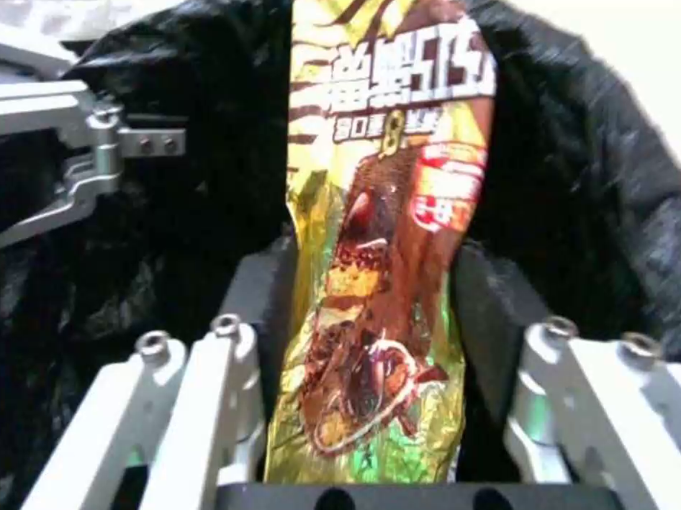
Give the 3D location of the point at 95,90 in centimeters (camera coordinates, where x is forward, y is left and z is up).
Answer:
(15.0, 10.5, 5.3)

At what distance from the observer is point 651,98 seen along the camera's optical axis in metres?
0.34

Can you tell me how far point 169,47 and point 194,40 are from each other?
0.035 ft

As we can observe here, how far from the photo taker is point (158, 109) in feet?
0.54

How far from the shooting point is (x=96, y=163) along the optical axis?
147mm

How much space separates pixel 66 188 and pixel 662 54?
461mm

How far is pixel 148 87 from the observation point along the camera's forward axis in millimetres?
158

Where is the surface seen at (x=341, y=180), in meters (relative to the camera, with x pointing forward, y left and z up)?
(0.118, -0.001, 0.019)

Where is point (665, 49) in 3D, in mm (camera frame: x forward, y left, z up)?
(320, -296, 141)

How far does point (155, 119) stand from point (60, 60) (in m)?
0.04

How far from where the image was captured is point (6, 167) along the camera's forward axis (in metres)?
0.13

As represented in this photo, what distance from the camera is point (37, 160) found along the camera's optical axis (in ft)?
0.43

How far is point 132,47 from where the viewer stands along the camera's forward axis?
0.500 feet

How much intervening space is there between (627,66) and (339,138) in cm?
39.0

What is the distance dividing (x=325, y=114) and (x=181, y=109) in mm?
92

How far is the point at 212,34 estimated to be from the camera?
0.528ft

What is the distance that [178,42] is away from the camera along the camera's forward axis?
0.16 m
